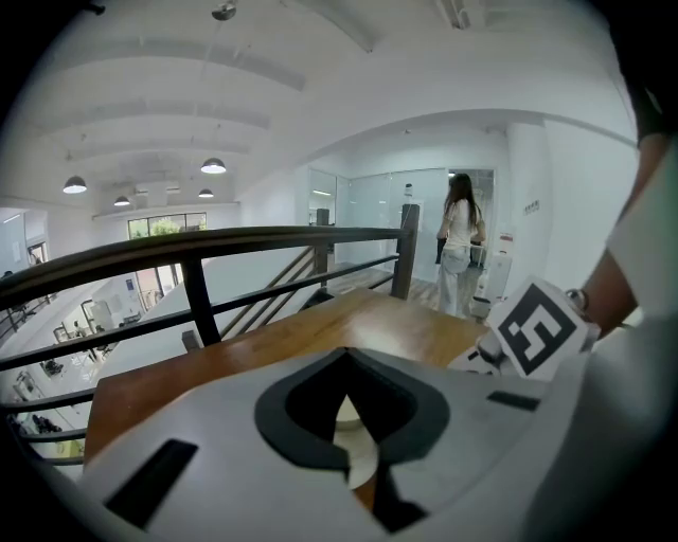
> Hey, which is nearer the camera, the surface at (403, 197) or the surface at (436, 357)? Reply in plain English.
It looks like the surface at (436, 357) is nearer.
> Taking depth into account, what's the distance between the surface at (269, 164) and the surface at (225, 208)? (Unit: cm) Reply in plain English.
About 290 centimetres, straight-line.
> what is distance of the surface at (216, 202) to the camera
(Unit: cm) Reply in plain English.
Roughly 433 centimetres from the viewpoint.
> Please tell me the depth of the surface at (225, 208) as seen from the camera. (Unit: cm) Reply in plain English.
Depth: 460 centimetres.
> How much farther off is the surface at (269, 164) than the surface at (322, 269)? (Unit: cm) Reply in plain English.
42 centimetres, approximately.
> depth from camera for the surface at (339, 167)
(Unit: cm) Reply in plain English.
Its depth is about 360 centimetres.
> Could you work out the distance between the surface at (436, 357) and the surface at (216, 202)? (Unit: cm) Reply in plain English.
It's about 646 centimetres.
